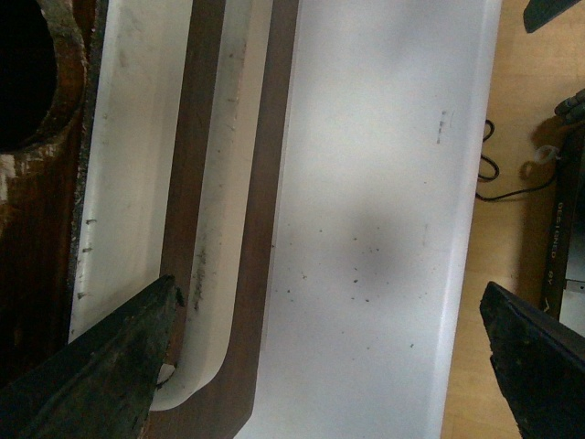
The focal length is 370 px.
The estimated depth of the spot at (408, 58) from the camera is 232 millimeters.
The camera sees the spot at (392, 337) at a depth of 236 millimeters.
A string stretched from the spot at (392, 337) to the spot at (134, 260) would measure 185 millimeters.
